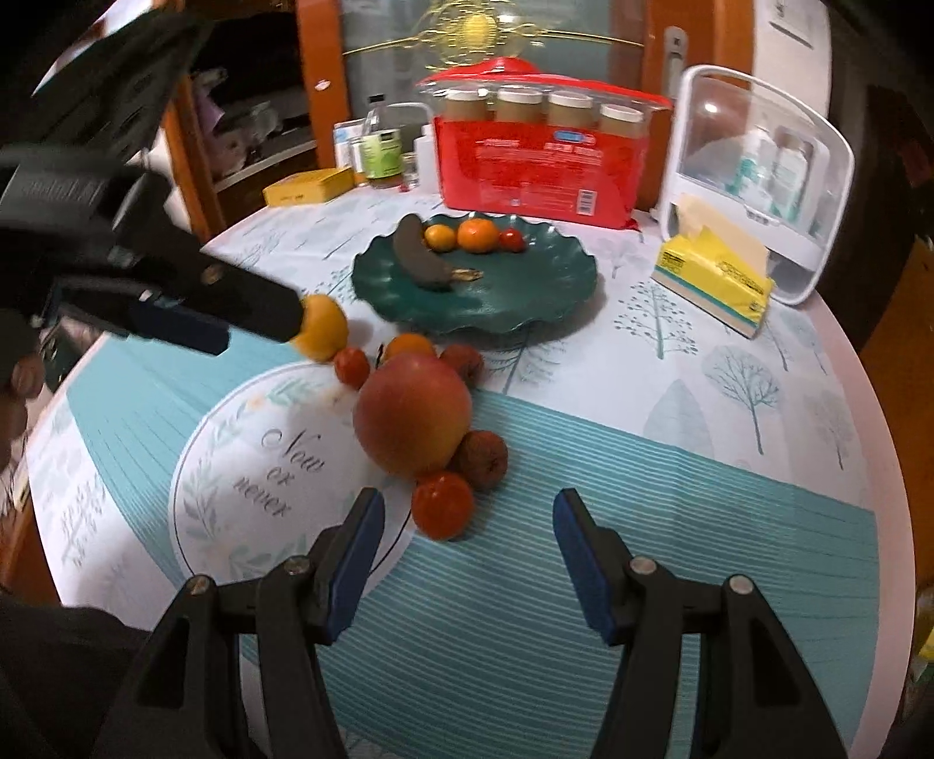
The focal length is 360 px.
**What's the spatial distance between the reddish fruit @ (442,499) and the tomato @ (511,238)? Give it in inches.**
That's roughly 12.1 inches.

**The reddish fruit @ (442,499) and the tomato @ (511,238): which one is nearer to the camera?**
Should be the reddish fruit.

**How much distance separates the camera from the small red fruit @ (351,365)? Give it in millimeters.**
Approximately 243 millimeters.

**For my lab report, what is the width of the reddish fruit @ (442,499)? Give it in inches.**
It measures about 1.3 inches.

